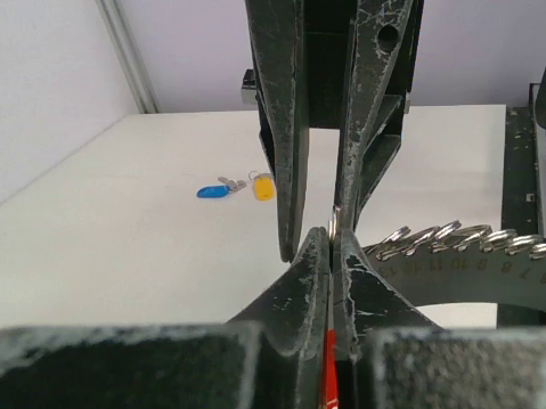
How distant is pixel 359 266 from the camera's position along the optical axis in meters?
0.11

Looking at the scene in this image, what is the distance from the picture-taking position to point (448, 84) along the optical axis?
769mm

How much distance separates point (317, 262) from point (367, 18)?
0.10m

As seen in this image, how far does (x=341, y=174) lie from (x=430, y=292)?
0.162 ft

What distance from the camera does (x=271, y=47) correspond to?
171 millimetres

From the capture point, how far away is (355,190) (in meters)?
0.17

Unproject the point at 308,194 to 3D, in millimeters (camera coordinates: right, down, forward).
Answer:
(45, -13, 605)

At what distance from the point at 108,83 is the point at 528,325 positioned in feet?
2.76

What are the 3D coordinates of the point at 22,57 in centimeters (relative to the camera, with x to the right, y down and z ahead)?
(-38.1, -22.7, 79.9)

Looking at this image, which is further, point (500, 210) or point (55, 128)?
point (55, 128)

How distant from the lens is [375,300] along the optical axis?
0.291 ft

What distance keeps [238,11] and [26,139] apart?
0.40 metres

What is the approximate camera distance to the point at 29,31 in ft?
2.64

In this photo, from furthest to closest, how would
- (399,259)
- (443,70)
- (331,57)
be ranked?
(443,70)
(331,57)
(399,259)

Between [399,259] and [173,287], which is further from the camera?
[173,287]

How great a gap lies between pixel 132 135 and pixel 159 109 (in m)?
0.15

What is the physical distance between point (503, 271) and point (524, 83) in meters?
0.69

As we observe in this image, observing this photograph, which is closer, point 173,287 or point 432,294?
point 432,294

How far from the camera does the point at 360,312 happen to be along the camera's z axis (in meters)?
0.08

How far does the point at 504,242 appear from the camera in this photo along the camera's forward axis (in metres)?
0.14

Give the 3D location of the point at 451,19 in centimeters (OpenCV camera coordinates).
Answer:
(27.3, -28.2, 71.0)

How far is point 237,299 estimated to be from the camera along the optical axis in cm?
48.5

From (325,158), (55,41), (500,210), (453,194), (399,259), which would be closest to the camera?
(399,259)
